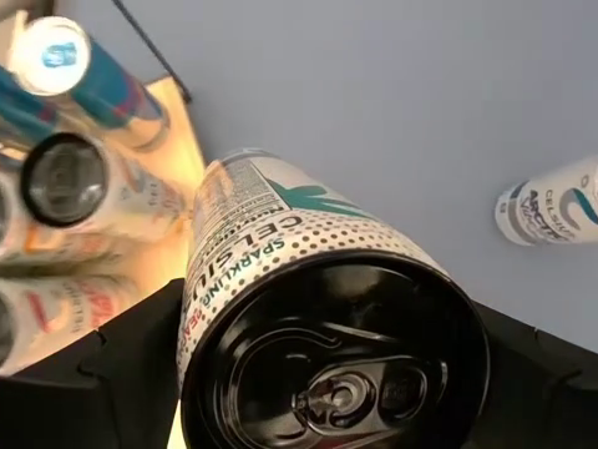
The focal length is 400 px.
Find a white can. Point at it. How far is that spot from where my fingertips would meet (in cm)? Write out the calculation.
Where the fingertips would meet: at (304, 298), depth ≈ 11.0 cm
White can: at (90, 188), depth ≈ 22.5 cm
Forward = object depth − fingertip depth = 22.5 − 11.0 = 11.5 cm
Right of the fingertips ≈ -10.9 cm
Down from the fingertips ≈ -4.1 cm
Distance = √(forward² + right² + down²) = √(11.5² + (-10.9)² + (-4.1)²) = 16.4 cm
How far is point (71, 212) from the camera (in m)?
0.22
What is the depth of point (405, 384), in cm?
7.3
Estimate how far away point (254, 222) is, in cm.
8.7
